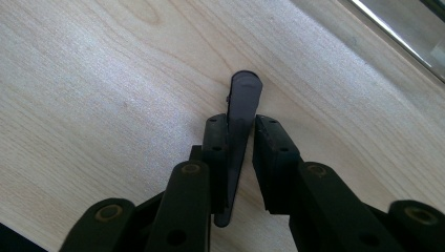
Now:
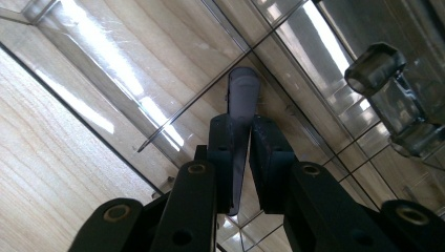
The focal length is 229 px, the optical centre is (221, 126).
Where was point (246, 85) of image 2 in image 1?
moved
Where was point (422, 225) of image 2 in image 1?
on the gripper
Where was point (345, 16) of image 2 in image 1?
out of view
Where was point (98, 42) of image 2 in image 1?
out of view
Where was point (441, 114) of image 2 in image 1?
out of view
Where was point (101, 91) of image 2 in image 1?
out of view
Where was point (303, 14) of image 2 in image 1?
out of view
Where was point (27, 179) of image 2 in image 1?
out of view
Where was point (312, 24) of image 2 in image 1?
out of view
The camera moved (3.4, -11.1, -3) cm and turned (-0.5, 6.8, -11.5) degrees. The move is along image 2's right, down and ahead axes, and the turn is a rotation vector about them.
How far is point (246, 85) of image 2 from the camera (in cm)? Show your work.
In image 1: it moved, so can't triangulate
Depth ~ 8.4 cm
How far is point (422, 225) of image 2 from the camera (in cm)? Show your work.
In image 1: it moves with the camera, so can't triangulate
Depth ~ 5.4 cm
